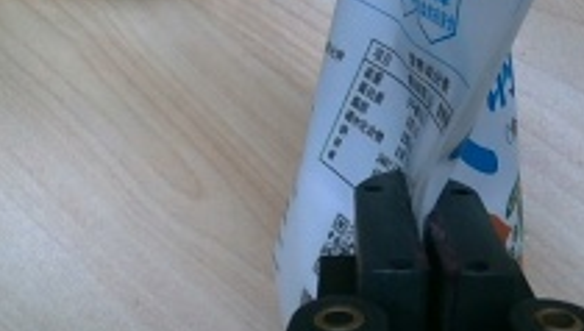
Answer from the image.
> how far away is the point at (421, 187) from the camera in this shot
(1) 4 inches
(2) 2 inches
(3) 7 inches
(1)
> What's the depth to the point at (379, 315)?
(1) 3 inches
(2) 2 inches
(1)
> At what distance from the camera does the point at (490, 79) appear?
(1) 4 inches
(2) 5 inches
(1)
> how far away is the point at (379, 315) from the point at (93, 312)
(1) 2 inches
(2) 3 inches
(3) 6 inches
(3)
> What's the depth of the point at (449, 18) in this frame?
(1) 8 inches
(2) 39 inches
(3) 18 inches
(4) 4 inches
(4)
> Work out how far the point at (415, 79) is from the camera's viewpoint.
(1) 12 inches
(2) 4 inches
(3) 6 inches
(4) 9 inches
(2)
> The point at (176, 198) to the point at (449, 18), how far?
(1) 9 inches
(2) 5 inches
(2)
